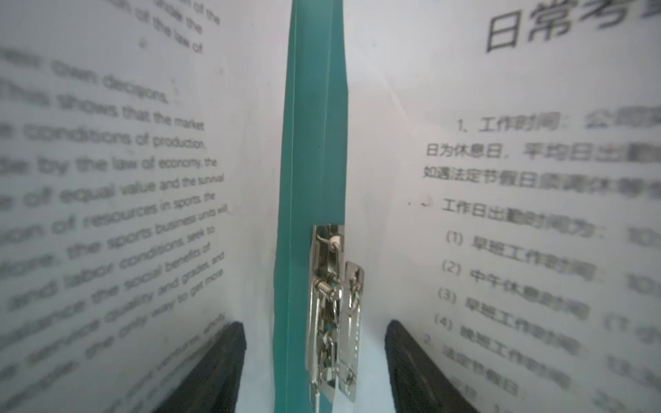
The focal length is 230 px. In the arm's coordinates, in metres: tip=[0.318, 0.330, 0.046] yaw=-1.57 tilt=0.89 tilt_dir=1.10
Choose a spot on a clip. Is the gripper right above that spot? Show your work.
Clip: at (332, 310)
Going straight down, the gripper lands at: (350, 309)
Gap right in the picture ≈ -0.010 m
Gap up in the picture ≈ -0.004 m
Picture right, in the arm's axes = (cos(yaw), sin(yaw)) = (cos(-1.57), sin(-1.57)) = (0.001, -1.000)
Picture up, in the arm's axes = (-sin(yaw), cos(yaw)) = (1.000, 0.001)
Move = gap right * picture right + gap up * picture up = -0.010 * (0.001, -1.000) + (-0.004) * (1.000, 0.001) = (-0.004, 0.010) m
New position = tip + move = (0.318, 0.330) + (-0.004, 0.010) = (0.314, 0.340) m
Length of the move = sqrt((-0.004)^2 + 0.010^2) = 0.011 m
Lined up (within 0.02 m)? 0.011 < 0.02, so yes
